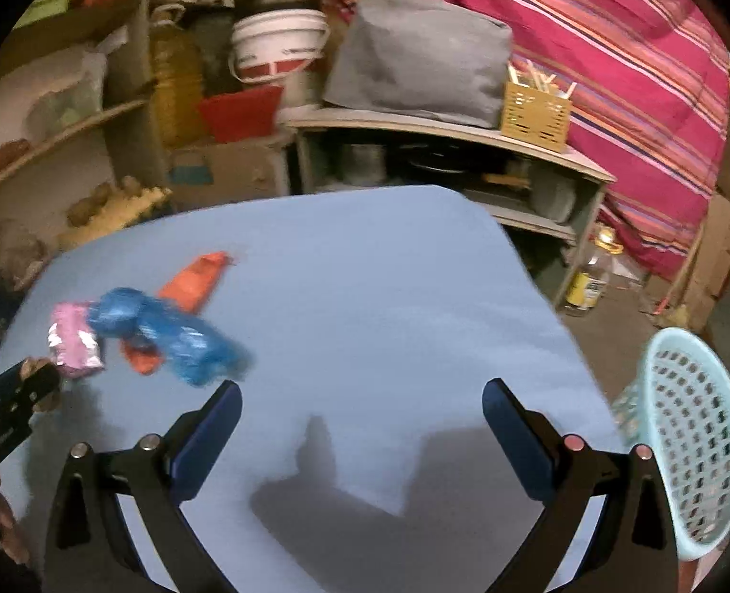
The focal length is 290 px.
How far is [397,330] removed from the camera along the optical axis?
216mm

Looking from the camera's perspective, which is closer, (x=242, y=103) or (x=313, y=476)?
(x=313, y=476)

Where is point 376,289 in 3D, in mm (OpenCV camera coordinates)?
(10, -6, 248)

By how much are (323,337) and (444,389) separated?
0.305 ft

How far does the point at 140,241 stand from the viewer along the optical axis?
0.31 metres

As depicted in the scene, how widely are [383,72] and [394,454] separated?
78.5 cm

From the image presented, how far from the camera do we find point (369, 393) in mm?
178

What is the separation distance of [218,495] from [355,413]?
0.10 meters

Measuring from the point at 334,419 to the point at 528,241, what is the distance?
1.01m

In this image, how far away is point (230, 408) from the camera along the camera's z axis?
3.62 inches

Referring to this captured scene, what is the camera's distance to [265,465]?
14.2cm

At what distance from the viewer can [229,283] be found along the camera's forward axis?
254 mm

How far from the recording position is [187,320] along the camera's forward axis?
17.1cm

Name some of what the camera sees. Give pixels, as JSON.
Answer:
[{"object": "teal basket", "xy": [689, 440]}]

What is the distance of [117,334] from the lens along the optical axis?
16.3 cm

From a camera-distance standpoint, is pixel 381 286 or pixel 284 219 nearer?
pixel 381 286

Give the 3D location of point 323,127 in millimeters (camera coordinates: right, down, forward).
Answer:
(-94, -386, 589)

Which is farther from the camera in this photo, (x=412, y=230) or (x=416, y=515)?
(x=412, y=230)
